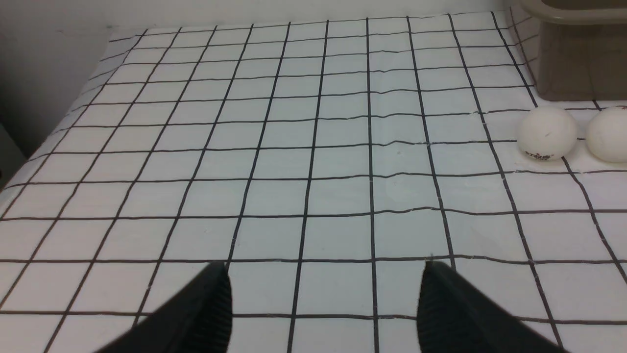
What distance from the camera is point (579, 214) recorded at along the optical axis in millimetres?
293

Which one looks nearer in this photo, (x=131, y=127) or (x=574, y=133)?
(x=574, y=133)

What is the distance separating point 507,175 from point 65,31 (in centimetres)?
56.9

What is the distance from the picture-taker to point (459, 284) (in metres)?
0.101

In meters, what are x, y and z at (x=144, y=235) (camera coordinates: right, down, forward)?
(-0.121, 0.038, 0.314)

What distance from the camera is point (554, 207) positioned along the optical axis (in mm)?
299

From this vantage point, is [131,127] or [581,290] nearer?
[581,290]

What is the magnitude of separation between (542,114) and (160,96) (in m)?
0.349

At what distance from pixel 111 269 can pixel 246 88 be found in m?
0.230

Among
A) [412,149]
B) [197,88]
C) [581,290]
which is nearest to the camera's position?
[581,290]

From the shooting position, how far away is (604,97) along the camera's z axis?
14.85 inches

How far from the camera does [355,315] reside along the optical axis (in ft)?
0.834

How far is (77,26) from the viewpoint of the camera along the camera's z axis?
0.580m

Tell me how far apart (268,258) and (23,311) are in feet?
0.508

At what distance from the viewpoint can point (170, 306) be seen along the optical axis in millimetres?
90

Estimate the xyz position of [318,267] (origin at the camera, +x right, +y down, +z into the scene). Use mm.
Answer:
(2, 54, 281)

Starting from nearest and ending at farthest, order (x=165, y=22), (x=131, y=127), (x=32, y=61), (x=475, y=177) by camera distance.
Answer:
1. (x=475, y=177)
2. (x=131, y=127)
3. (x=165, y=22)
4. (x=32, y=61)

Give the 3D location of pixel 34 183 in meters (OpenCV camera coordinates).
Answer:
(-0.232, 0.001, 0.368)

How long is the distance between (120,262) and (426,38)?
1.268 ft

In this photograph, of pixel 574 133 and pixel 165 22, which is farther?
pixel 165 22

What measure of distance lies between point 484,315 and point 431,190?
0.241m

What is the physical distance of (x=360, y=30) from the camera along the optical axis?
1.725 feet

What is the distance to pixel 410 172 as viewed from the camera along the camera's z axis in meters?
0.338
